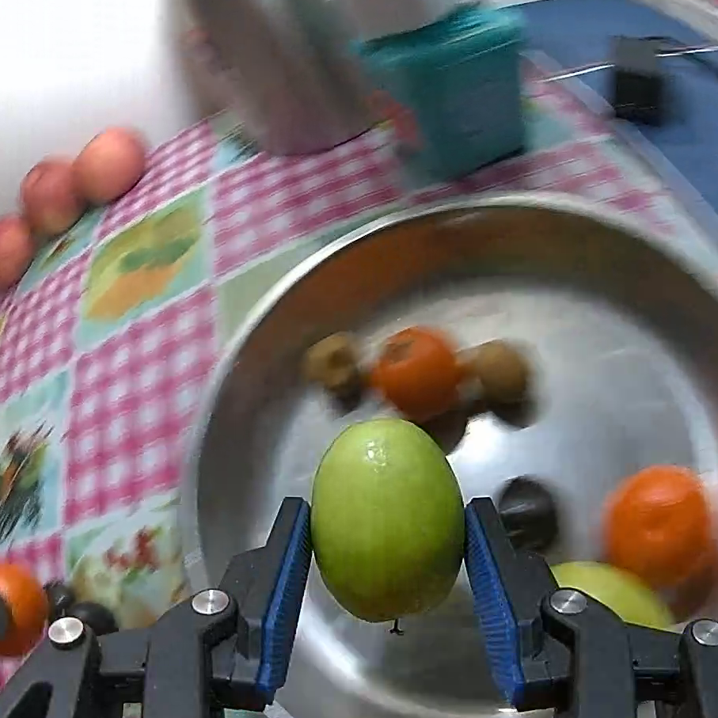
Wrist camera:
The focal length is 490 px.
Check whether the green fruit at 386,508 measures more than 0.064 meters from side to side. No
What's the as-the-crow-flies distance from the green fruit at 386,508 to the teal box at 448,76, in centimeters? 19.7 centimeters
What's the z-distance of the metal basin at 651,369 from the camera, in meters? 0.171 meters
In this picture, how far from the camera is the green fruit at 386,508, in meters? 0.102 meters
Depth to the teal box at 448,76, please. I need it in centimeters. 19.4 centimeters
